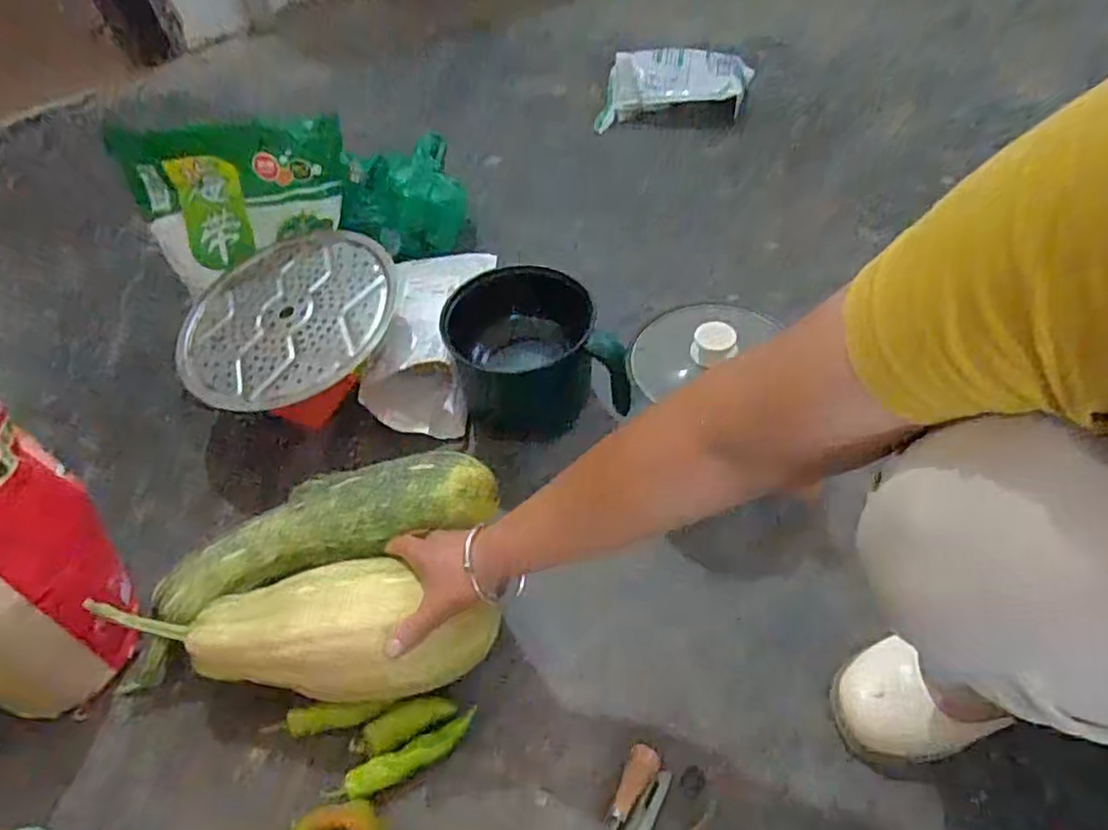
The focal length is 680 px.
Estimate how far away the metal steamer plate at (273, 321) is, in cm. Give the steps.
Opposite edges: (183, 384), (391, 259)
Physical size ≈ 29.6 cm
Size in the image = sqrt((391 - 183)^2 + (384 - 259)^2) = 243 px
Distance = focal length * physical size / size in the image = 680 * 29.6 / 243 = 82.8 cm
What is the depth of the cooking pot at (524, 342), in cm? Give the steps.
Opposite edges: (447, 350), (626, 351)
Physical size ≈ 21.4 cm
Size in the image = sqrt((626 - 447)^2 + (351 - 350)^2) = 179 px
Distance = focal length * physical size / size in the image = 680 * 21.4 / 179 = 81.3 cm
